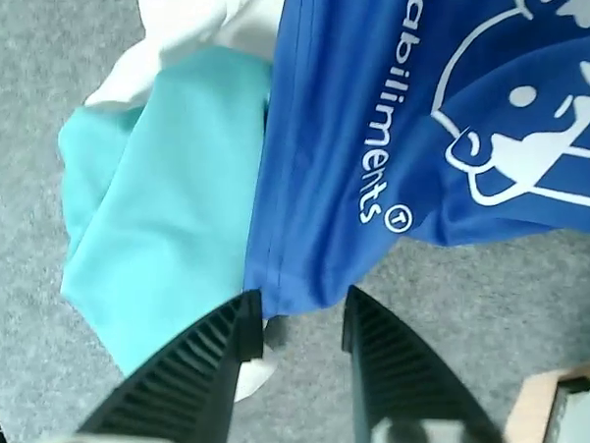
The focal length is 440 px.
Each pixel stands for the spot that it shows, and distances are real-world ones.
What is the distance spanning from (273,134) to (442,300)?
131 millimetres

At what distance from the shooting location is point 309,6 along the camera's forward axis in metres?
0.208

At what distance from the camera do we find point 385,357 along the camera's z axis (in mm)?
100

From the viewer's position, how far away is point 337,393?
280 millimetres

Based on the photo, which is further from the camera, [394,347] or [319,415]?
[319,415]

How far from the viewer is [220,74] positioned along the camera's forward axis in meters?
0.210

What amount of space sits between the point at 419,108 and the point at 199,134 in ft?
0.360

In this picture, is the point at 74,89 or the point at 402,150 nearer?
the point at 402,150

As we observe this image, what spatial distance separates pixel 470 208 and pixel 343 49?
0.099 metres

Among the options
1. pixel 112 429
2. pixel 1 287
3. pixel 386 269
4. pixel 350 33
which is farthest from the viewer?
pixel 1 287

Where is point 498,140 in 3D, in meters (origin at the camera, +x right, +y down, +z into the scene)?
(0.096, -0.038, 0.213)

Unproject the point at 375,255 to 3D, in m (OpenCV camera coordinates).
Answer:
(0.041, 0.017, 0.224)

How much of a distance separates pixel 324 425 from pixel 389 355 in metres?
0.214

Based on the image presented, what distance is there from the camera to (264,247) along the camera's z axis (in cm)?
22.1

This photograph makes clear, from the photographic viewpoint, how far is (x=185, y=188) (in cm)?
21.0

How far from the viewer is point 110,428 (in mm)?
79

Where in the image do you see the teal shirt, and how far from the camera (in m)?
(163, 178), 0.208 m

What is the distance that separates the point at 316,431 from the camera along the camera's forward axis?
29.0 centimetres
